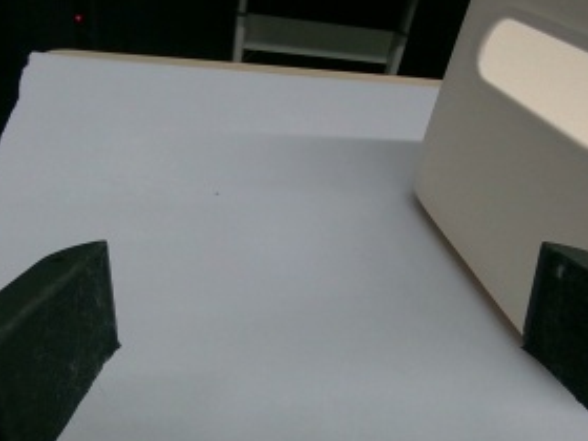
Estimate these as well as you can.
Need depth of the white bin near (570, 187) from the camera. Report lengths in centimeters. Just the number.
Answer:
16.7
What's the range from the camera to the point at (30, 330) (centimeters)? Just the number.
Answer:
6.4
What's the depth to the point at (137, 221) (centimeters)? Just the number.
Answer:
22.7
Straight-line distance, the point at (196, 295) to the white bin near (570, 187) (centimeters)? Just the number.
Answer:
15.1
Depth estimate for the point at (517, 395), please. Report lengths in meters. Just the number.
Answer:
0.179
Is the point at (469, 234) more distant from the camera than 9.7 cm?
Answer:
yes
